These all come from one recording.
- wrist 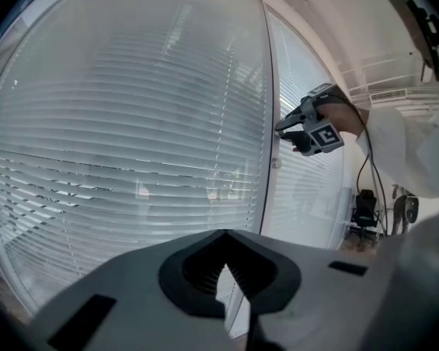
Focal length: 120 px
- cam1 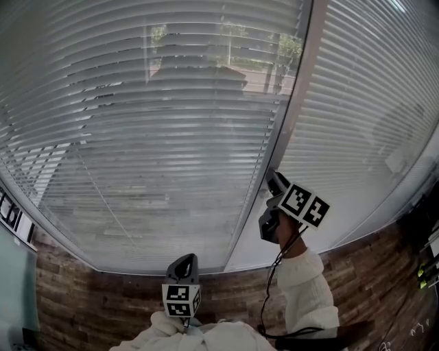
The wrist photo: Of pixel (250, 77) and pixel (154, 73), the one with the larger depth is pixel (250, 77).
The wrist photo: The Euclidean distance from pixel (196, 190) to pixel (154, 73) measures 12 inches.
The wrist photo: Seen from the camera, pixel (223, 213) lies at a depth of 12 inches.
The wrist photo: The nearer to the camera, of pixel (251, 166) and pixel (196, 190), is pixel (196, 190).
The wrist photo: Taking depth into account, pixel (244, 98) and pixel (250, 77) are 4 inches apart.
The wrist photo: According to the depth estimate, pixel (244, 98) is 12 inches from the camera.
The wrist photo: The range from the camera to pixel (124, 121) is 7 inches.
